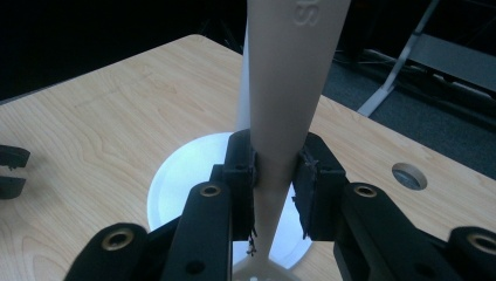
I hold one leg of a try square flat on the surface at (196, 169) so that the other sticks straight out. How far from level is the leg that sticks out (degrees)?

~89°

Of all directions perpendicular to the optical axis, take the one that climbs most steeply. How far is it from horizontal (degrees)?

~44°

